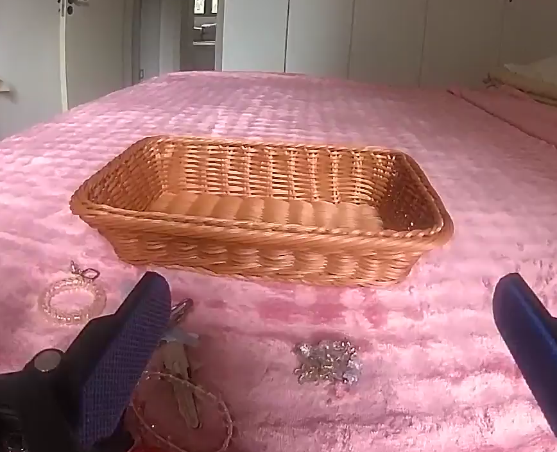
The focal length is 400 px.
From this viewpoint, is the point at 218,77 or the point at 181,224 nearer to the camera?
the point at 181,224

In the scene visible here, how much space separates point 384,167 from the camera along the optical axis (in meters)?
0.39

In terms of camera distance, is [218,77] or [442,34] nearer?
[218,77]

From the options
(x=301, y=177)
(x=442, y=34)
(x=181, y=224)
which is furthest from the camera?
(x=442, y=34)

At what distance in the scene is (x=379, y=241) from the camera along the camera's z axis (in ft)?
0.78

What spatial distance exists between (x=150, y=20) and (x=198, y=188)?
12.697ft

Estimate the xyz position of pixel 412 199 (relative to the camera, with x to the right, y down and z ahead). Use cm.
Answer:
(10.8, -2.0, 30.7)

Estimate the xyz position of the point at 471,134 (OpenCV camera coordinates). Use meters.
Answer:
(0.324, -0.150, 0.598)

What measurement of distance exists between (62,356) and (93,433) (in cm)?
1.8

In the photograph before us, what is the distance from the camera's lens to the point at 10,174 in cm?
49.0

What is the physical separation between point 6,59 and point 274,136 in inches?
72.21

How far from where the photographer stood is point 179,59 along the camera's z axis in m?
3.70

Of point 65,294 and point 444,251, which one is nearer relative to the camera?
point 65,294

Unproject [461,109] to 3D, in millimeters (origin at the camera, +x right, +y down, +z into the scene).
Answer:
(389, -243, 753)

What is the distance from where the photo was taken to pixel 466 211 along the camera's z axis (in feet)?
1.20

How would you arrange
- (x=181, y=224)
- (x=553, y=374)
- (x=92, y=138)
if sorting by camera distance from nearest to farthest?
(x=553, y=374) → (x=181, y=224) → (x=92, y=138)

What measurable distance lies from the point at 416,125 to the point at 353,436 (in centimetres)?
57.6

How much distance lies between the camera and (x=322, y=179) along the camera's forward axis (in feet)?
1.33

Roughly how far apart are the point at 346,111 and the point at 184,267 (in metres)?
0.54

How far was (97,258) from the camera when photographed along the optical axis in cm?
32.0

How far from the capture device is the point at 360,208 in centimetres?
38.5

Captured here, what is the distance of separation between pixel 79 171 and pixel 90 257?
0.730 feet

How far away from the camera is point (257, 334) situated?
246 millimetres
